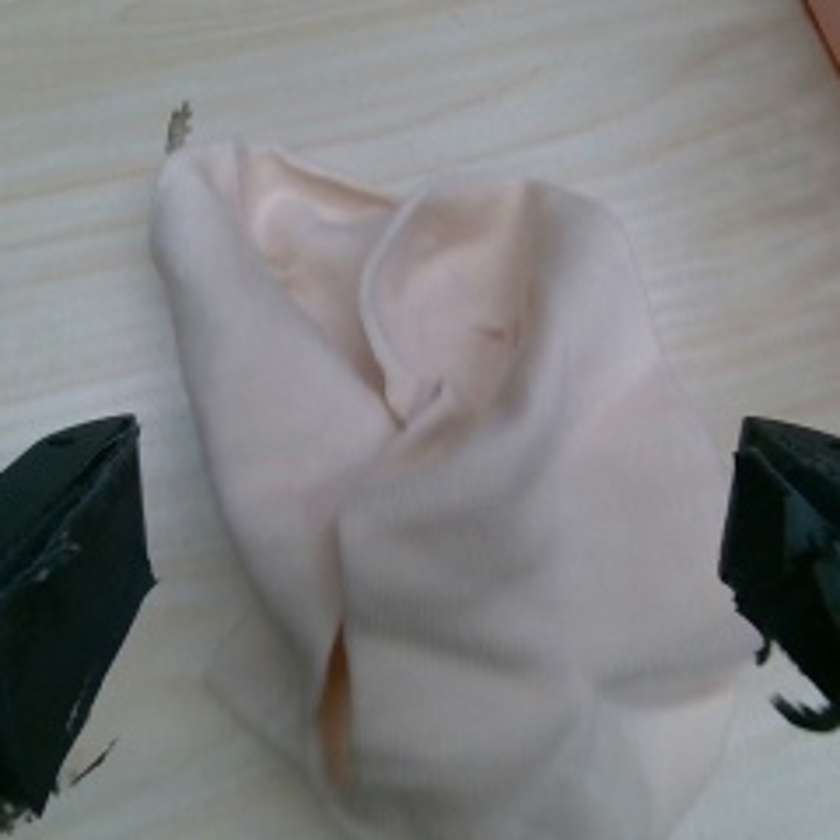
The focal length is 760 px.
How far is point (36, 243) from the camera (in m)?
0.189
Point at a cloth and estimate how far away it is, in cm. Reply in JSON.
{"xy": [488, 656], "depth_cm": 15.1}
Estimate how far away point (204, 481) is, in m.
0.176
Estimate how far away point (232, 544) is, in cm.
17.2
